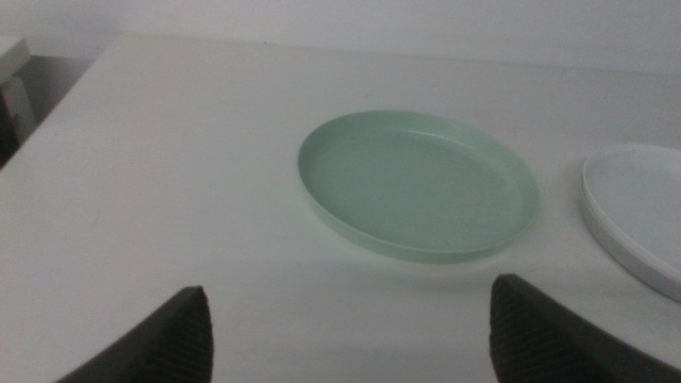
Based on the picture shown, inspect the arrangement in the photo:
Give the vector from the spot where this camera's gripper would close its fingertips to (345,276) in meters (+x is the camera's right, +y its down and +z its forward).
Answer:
(-0.004, 0.023, 0.183)

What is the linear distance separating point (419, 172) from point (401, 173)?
0.62 inches

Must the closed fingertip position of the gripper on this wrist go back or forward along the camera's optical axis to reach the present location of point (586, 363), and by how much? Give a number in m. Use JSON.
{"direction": "back", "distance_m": 0.041}

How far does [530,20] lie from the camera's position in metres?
0.587

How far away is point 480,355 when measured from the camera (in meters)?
0.262

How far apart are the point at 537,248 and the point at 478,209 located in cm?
5.0

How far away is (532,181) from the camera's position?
1.237 feet

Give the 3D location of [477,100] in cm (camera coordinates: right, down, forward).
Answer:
(14.3, -10.2, 52.7)

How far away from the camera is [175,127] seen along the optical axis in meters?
0.425

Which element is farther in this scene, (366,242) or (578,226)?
(578,226)

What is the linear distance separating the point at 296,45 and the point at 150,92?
202mm

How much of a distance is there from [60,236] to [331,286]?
0.176 meters

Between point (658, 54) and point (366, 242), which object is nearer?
point (366, 242)

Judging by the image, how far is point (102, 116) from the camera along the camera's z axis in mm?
427

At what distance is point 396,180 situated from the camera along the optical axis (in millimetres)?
384

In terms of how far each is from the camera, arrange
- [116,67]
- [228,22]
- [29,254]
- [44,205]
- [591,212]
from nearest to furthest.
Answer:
1. [29,254]
2. [44,205]
3. [591,212]
4. [116,67]
5. [228,22]

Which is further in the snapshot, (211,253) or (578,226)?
(578,226)

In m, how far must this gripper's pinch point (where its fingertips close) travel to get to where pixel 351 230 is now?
0.194

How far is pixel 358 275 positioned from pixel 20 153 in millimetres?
280

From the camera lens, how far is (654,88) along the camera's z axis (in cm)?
59.9

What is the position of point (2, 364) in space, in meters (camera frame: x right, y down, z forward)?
(-0.168, 0.083, 0.234)

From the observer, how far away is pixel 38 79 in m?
0.622

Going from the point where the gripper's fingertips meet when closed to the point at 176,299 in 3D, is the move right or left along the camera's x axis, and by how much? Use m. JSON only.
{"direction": "left", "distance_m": 0.041}

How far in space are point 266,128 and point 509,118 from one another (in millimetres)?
250

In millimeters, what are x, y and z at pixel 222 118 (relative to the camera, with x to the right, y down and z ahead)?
(-113, -70, 445)

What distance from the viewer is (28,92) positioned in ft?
2.078

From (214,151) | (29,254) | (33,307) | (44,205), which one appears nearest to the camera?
(33,307)
